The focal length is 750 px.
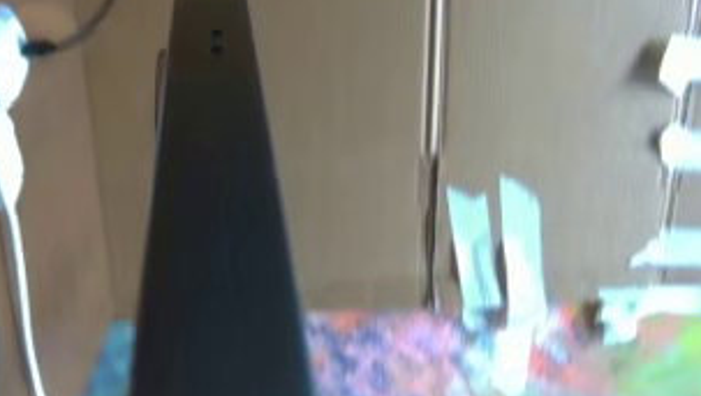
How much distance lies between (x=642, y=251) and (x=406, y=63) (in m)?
0.42

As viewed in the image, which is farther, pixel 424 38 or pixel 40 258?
pixel 424 38

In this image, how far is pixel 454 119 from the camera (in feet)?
3.28

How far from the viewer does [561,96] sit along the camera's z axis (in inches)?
39.70

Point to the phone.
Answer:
(216, 318)

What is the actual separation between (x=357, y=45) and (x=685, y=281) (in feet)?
1.85

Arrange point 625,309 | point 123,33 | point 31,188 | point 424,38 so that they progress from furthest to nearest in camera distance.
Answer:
1. point 625,309
2. point 424,38
3. point 123,33
4. point 31,188

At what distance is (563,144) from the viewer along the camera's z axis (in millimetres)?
1030

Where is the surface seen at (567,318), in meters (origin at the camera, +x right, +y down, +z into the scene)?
(0.297, 0.170, 1.119)

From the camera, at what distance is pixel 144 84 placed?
0.92m

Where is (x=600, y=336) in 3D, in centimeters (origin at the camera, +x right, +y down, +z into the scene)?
(34.5, 19.8, 113.5)

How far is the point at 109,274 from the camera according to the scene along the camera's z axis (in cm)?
98.3

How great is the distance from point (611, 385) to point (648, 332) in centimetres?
9.5

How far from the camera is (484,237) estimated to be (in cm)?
106.1

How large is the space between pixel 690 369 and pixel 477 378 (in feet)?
0.99

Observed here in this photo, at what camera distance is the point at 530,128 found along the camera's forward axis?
101.8 cm

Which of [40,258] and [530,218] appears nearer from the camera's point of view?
[40,258]

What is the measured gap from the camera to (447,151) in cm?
101.3
